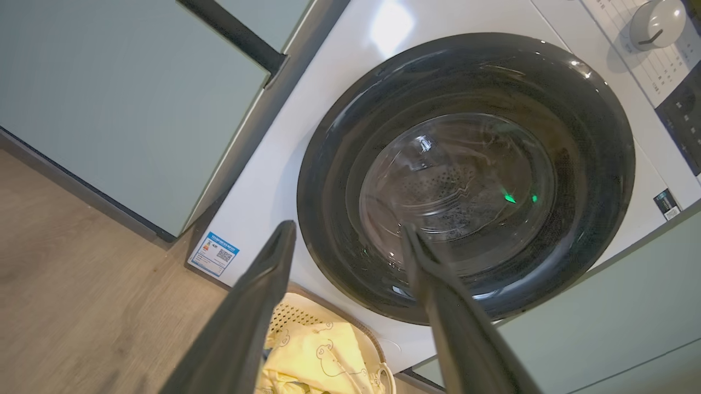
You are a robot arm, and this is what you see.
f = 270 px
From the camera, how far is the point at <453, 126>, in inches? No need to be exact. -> 15
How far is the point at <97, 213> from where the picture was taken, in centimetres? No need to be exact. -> 57
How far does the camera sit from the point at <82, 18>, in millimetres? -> 350
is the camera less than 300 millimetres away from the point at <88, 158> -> no
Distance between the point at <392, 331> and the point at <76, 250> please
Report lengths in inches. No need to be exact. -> 26
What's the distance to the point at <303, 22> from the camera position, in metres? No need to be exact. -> 0.33
